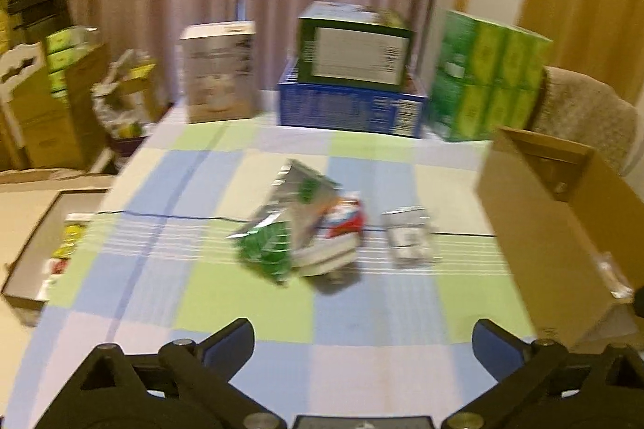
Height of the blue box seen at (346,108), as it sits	92 mm.
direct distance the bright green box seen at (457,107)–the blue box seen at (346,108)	218 mm.
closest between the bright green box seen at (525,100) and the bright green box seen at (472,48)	The bright green box seen at (472,48).
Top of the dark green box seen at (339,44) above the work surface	221 mm.
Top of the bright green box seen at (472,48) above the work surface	252 mm.
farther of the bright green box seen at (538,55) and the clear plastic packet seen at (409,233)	The bright green box.
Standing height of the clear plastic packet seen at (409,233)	30 mm.
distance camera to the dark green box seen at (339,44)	538 mm.
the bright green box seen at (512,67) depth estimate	618 mm.
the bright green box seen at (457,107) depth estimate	640 mm.
